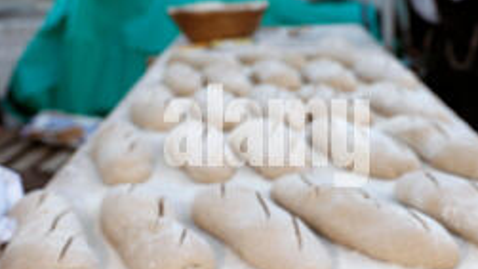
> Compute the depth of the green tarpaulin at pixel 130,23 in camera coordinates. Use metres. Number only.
3.78
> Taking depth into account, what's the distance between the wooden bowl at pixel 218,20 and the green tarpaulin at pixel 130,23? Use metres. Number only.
1.05
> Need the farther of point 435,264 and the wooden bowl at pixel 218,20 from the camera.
wooden bowl at pixel 218,20
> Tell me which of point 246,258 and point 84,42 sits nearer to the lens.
point 246,258
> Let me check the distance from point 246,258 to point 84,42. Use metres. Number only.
2.42
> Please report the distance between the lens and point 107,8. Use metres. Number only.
3.83
